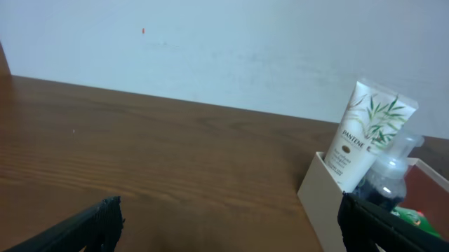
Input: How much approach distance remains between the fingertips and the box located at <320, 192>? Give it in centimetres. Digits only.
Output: 17.7
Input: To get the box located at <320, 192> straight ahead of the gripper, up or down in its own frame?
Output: down
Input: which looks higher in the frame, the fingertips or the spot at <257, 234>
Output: the fingertips
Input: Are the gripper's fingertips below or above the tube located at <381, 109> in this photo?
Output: below
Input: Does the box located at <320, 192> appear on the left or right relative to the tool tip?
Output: right
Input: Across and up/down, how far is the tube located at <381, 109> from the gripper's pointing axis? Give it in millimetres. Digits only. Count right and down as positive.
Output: (+176, +23)
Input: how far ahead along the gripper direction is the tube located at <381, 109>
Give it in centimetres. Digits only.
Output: 16.8
